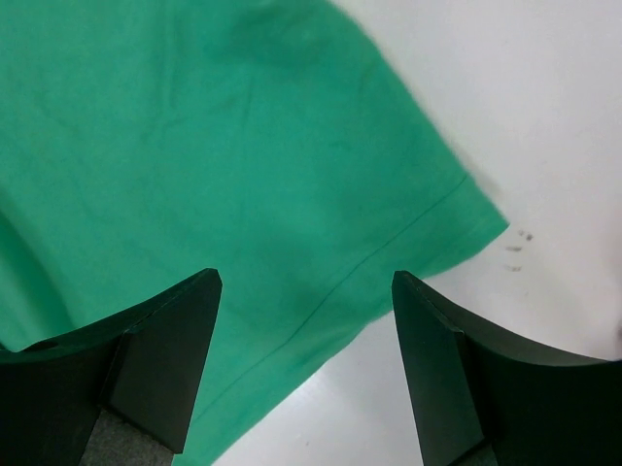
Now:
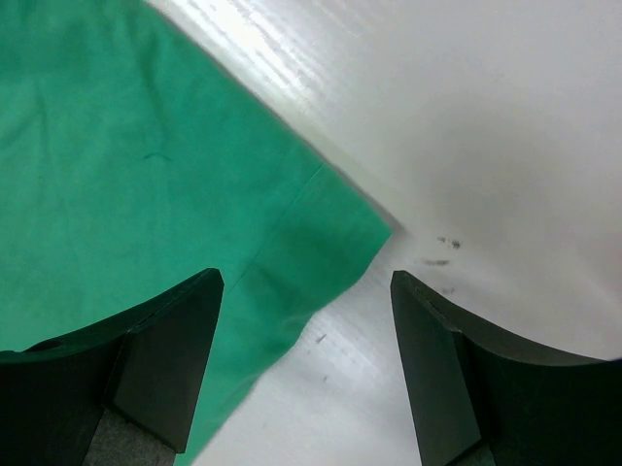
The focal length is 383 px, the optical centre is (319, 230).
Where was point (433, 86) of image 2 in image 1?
[542, 130]
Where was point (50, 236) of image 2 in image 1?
[221, 193]
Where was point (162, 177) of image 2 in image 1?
[337, 160]
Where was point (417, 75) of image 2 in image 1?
[534, 121]
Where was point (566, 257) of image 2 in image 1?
[594, 253]
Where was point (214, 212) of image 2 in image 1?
[371, 192]
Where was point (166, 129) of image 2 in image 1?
[352, 125]
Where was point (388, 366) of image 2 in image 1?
hidden
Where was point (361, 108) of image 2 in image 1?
[493, 136]
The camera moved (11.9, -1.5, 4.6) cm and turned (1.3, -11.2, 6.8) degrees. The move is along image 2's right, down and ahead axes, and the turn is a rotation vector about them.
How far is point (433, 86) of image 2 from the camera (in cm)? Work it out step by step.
In image 1: (542, 130)
Lens distortion: small
With the camera's turn undone = (542, 130) rotated by (-1.3, 11.2, -6.8) degrees = (638, 91)
Parallax in x = 638 - 433 = 205 px
Pixels from centre = 638 - 319 = 319 px
Depth = (focal length × move right - pixels from centre × move ahead) / parallax = (383 × 11.9 - 319 × 4.6) / 205 = (4557.7 - 1467.4) / 205 = 3090.3 / 205 = 15.1 cm
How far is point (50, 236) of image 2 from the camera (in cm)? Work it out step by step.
In image 1: (221, 193)
Lens distortion: small
With the camera's turn undone = (221, 193) rotated by (-1.3, 11.2, -6.8) degrees = (295, 210)
Parallax in x = 295 - 50 = 245 px
Pixels from centre = 295 - 319 = -24 px
Depth = (focal length × move right - pixels from centre × move ahead) / parallax = (383 × 11.9 - (-24) × 4.6) / 245 = (4557.7 - (-110.4)) / 245 = 4668.1 / 245 = 19.1 cm
